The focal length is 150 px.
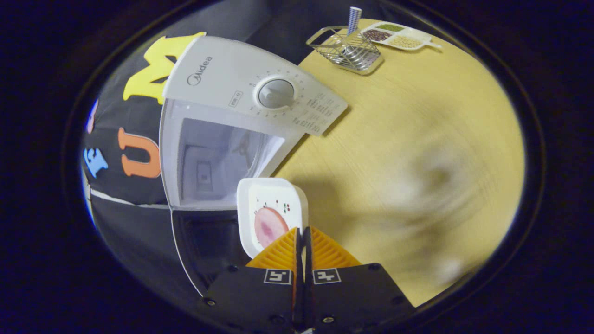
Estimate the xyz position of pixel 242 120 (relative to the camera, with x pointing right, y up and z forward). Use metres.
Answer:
(-0.078, 0.080, 0.190)

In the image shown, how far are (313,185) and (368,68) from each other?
0.853 feet

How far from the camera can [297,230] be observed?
134 mm

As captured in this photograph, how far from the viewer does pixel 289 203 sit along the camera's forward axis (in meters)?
0.179

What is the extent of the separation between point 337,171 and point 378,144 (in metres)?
0.084

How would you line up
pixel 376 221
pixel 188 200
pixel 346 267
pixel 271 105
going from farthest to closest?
pixel 188 200 → pixel 376 221 → pixel 271 105 → pixel 346 267

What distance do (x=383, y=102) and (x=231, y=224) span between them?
47.4cm

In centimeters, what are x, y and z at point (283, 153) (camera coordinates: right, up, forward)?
(-2.9, 3.7, 29.7)

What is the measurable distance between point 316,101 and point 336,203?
178 mm

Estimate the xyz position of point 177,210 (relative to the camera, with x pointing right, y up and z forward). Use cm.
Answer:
(-32.6, -12.3, 28.9)

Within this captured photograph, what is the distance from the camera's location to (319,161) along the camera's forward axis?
26.7 cm

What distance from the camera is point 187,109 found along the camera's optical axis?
13.1 cm

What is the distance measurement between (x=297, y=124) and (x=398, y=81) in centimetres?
18.1

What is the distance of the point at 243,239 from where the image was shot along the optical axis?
0.802 feet

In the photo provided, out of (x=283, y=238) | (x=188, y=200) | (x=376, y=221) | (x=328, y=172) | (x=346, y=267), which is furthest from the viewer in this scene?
(x=188, y=200)

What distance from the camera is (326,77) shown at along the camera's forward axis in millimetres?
260

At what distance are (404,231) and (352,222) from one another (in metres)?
0.085

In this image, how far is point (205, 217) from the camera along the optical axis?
33.9cm

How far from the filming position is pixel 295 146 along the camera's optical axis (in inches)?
12.28

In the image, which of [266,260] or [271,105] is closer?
[266,260]

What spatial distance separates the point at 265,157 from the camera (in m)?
0.304

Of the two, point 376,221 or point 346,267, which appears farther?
point 376,221

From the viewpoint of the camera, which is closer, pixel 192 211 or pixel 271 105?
pixel 271 105
